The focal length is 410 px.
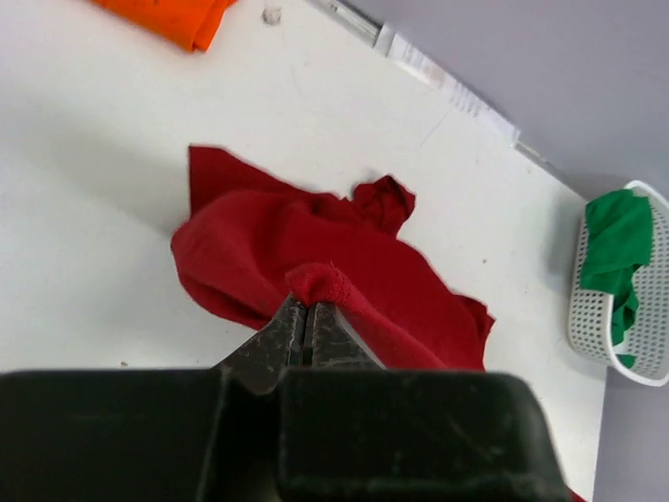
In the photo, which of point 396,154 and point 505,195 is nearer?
point 396,154

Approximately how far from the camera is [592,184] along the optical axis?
833 millimetres

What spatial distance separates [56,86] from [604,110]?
748mm

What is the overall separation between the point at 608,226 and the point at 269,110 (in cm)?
58.4

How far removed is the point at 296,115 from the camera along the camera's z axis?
51.6cm

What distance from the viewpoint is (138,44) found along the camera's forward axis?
1.417 ft

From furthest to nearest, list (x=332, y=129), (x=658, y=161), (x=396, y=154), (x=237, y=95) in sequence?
(x=658, y=161), (x=396, y=154), (x=332, y=129), (x=237, y=95)

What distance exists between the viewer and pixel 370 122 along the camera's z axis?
571mm

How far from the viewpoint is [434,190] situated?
2.030 feet

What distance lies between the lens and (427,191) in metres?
0.61

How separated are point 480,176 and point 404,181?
161mm

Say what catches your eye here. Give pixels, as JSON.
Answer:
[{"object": "cloth", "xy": [313, 247]}]

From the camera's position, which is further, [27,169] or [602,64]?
[602,64]

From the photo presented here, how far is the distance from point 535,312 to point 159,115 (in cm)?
66.0

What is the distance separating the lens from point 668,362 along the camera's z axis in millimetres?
762

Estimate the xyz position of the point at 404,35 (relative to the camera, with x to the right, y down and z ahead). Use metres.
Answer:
(0.118, -0.334, 0.619)

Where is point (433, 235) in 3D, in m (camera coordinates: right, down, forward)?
(0.159, -0.028, 0.611)

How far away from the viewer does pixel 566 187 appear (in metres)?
0.78
